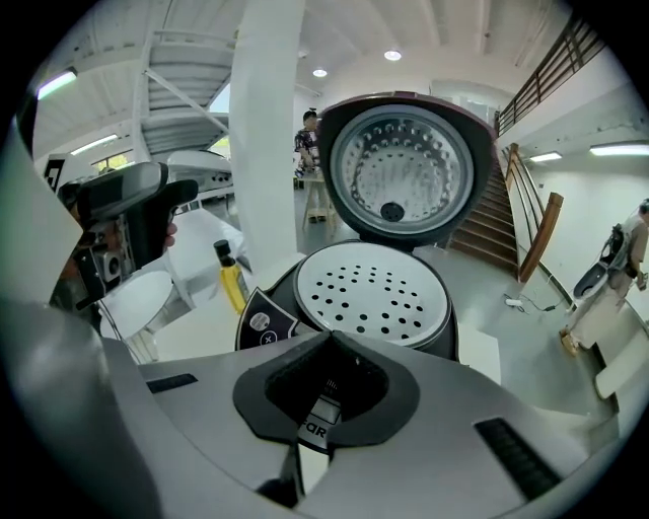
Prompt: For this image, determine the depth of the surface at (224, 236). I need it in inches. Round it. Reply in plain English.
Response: It's about 43 inches away.

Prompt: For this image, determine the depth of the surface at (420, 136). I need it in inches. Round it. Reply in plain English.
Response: It's about 8 inches away.

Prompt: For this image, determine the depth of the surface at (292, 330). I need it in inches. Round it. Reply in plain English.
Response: It's about 5 inches away.

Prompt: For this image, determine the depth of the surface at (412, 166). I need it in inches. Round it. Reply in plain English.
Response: It's about 10 inches away.

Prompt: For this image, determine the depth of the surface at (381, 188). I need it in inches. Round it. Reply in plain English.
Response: It's about 11 inches away.

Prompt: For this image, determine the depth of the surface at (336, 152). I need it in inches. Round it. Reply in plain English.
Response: It's about 10 inches away.

